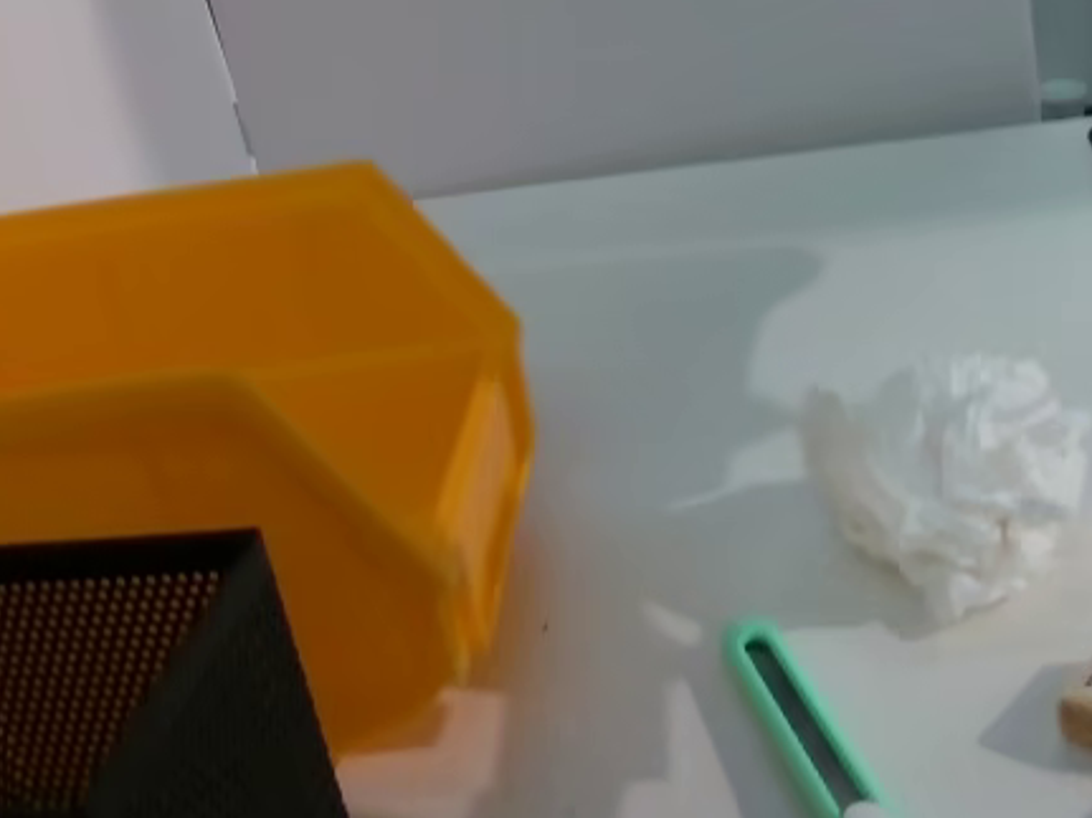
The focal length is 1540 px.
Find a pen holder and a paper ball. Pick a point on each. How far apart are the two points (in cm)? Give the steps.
Pen holder: at (46, 679), depth: about 30.9 cm
Paper ball: at (953, 477), depth: about 40.1 cm
Offset across the image: about 20.6 cm
Depth offset = 40.1 - 30.9 = 9.2 cm
Distance = sqrt(offset across the image^2 + depth offset^2) = sqrt(20.6^2 + 9.2^2) = 22.6 cm
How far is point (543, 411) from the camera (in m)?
0.558
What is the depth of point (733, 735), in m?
0.374
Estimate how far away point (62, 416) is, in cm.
34.2
